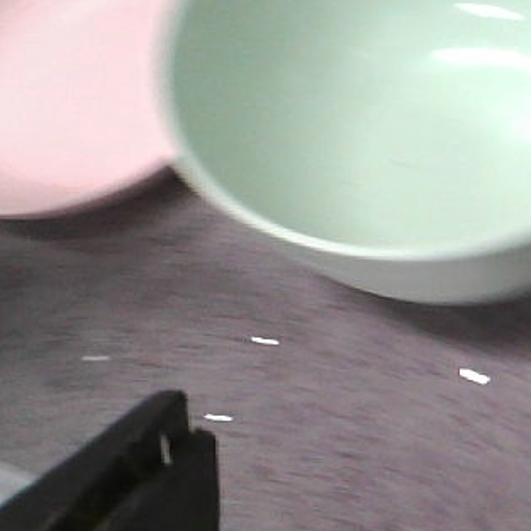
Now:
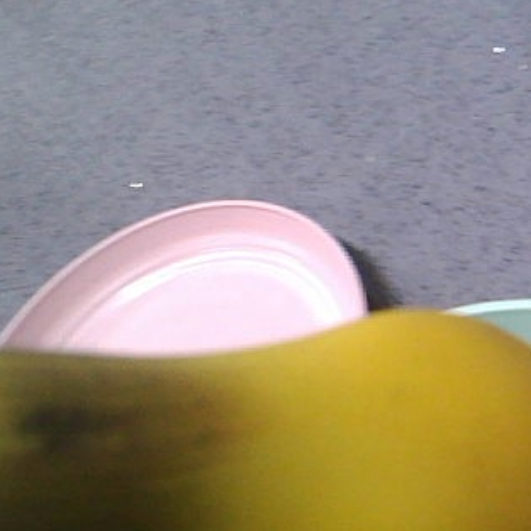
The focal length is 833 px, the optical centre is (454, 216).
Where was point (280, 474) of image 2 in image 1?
out of view
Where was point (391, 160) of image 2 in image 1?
out of view
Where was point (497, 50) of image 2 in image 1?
out of view
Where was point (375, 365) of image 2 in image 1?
out of view
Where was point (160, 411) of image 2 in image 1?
out of view
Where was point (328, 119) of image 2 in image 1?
out of view
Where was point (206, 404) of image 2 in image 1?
out of view
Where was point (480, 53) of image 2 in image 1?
out of view
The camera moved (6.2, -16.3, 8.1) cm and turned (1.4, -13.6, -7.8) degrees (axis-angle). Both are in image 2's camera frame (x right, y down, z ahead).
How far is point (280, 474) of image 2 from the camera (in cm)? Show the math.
Match in image 1: out of view, so can't triangulate
Depth ≈ 6.3 cm
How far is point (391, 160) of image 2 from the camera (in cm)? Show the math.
Match in image 1: out of view, so can't triangulate
Depth ≈ 44.8 cm
